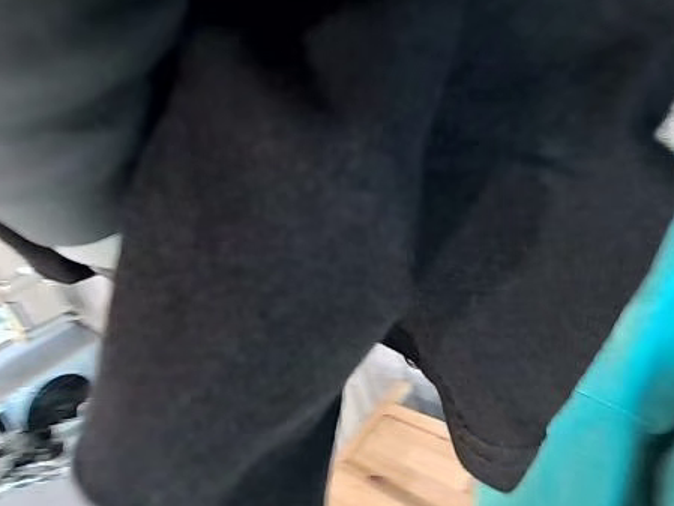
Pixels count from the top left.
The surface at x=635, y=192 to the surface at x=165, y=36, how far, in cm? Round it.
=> About 8 centimeters, straight-line.
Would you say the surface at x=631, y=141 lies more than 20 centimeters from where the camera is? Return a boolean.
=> false
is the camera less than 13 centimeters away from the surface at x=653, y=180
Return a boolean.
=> true
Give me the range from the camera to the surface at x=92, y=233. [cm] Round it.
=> It's roughly 7 centimeters from the lens.
